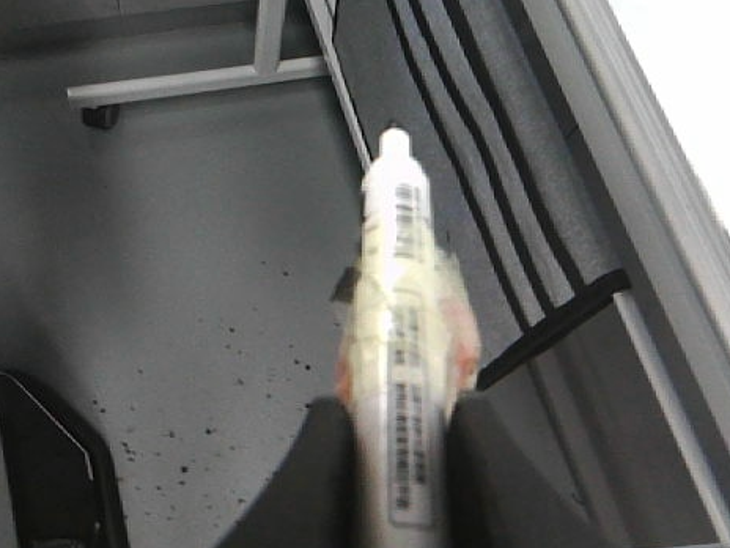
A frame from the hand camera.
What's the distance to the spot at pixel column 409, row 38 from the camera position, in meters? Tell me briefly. The camera is 0.575 m from the spot at pixel column 409, row 38.
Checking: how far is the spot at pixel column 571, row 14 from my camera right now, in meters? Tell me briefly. Somewhere near 0.338 m.
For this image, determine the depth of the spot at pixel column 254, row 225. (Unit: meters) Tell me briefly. It's about 1.158 m away.
